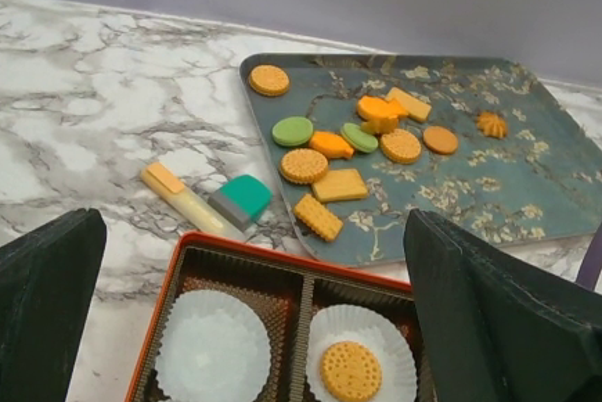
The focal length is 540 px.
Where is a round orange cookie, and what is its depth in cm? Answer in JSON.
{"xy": [352, 372], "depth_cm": 41.5}
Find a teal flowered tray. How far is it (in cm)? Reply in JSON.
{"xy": [522, 205], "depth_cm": 60.7}
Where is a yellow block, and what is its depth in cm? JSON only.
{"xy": [183, 197], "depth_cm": 50.1}
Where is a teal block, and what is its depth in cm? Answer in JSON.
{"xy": [247, 194], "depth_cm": 51.2}
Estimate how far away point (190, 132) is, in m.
0.579
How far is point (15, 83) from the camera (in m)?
0.571
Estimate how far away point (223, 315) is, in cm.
42.8
